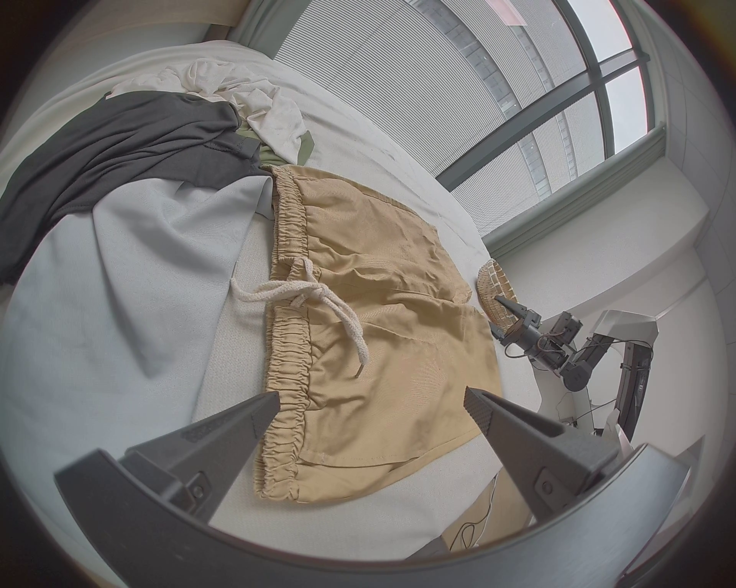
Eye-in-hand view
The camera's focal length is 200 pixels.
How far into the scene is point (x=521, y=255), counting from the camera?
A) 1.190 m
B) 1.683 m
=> B
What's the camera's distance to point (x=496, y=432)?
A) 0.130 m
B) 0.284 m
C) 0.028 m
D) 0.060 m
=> D
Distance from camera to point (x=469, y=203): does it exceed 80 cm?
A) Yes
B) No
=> A
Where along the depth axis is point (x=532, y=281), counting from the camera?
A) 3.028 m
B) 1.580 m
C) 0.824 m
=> B
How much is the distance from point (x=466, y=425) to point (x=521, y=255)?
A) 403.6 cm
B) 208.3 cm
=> B
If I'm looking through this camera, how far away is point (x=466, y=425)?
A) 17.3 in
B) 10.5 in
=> B
